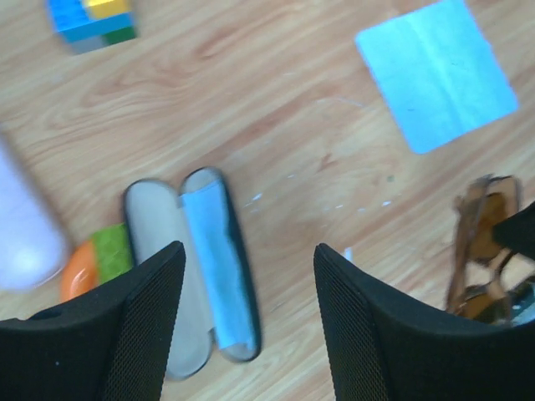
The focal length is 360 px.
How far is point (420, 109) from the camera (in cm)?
36.6
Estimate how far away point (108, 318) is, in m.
0.07
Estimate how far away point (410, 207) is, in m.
0.35
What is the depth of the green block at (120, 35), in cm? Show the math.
Real size ≈ 3.0 cm
Opposite edges: (104, 40), (136, 31)
Size in the image = sqrt((136 - 104)^2 + (40 - 31)^2) = 33 px
Depth = focal length * real size / size in the image = 360 * 3.0 / 33 = 32.7 cm
